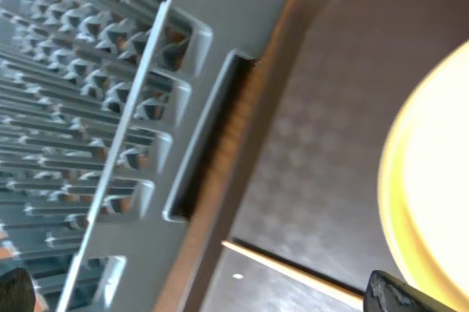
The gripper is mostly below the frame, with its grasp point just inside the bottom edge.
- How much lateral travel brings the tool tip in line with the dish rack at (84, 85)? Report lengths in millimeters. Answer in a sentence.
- The TCP must translate sideways to align with the dish rack at (84, 85), by 137 mm left.
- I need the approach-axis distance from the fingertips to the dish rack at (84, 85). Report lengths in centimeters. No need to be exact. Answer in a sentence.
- The approach depth from the fingertips to the dish rack at (84, 85) is about 35 cm.
